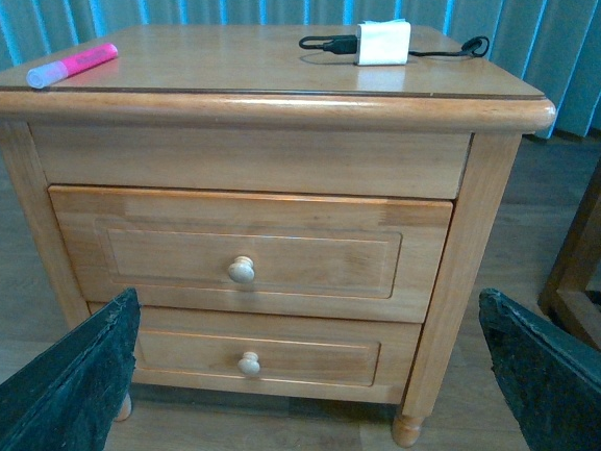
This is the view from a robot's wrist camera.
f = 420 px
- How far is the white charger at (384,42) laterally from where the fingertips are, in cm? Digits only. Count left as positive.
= -9.7
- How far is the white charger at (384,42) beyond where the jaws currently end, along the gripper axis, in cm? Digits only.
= 32.5
